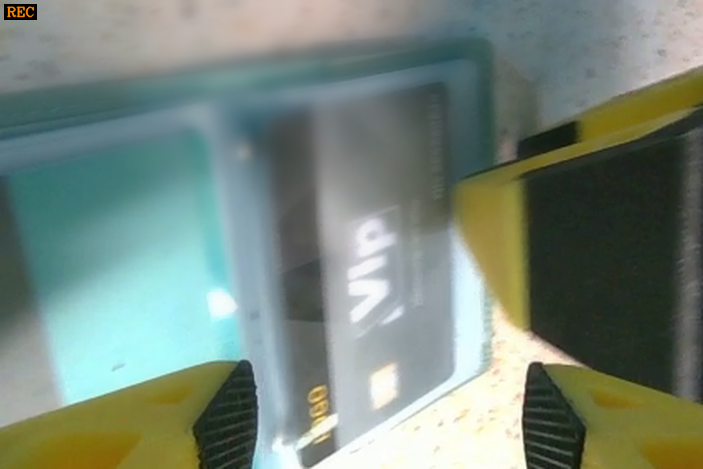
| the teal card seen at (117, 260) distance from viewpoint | 11.4 centimeters |
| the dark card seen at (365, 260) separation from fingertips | 6.2 centimeters |
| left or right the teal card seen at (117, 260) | Left |
